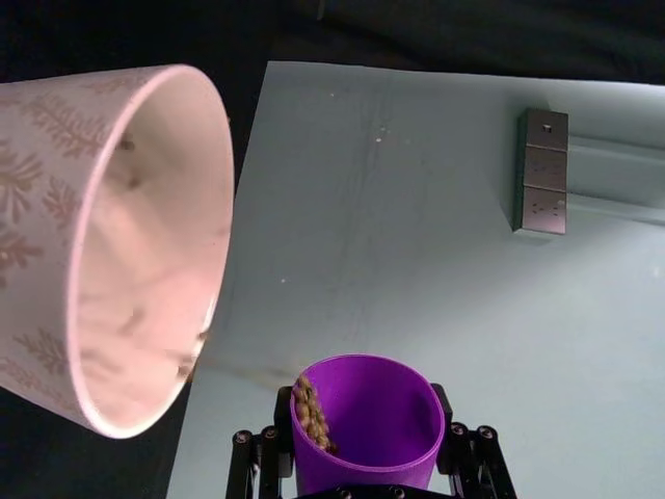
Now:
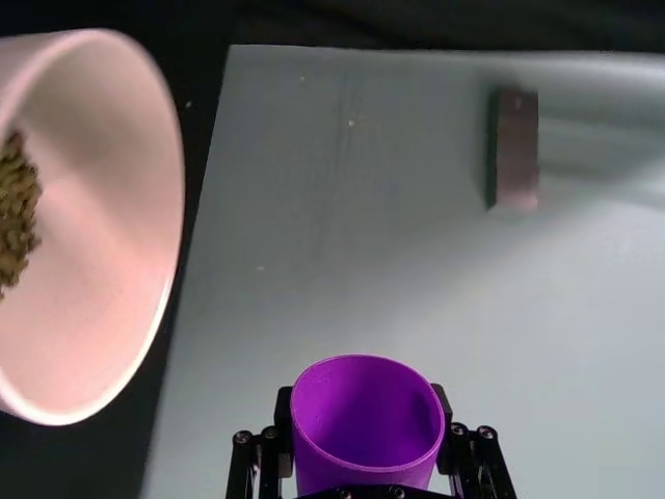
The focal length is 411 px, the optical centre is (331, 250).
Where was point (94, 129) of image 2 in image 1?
[156, 151]
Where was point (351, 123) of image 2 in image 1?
[379, 140]
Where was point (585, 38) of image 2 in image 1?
[618, 64]
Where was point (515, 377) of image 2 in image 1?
[537, 404]
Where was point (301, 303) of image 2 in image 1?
[322, 317]
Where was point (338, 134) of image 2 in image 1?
[365, 151]
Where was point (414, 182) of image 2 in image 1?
[439, 201]
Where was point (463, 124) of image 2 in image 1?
[491, 145]
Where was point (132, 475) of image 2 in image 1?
[155, 485]
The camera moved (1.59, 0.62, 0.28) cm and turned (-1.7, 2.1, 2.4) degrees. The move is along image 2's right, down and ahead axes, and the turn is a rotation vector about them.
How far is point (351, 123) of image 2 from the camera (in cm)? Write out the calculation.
Match in image 1: (379, 140)
Lens distortion: small
With the camera's turn undone = (379, 140) rotated by (1.7, -2.1, -2.4) degrees = (359, 126)
Shift in x = 359 − 351 = 8 px, too small to triangulate
Depth by eye ≈ 83.2 cm
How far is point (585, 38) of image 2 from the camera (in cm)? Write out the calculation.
Match in image 1: (618, 64)
Lens distortion: small
With the camera's turn undone = (618, 64) rotated by (1.7, -2.1, -2.4) degrees = (592, 42)
Shift in x = 592 − 585 = 7 px, too small to triangulate
Depth by eye ≈ 80.1 cm
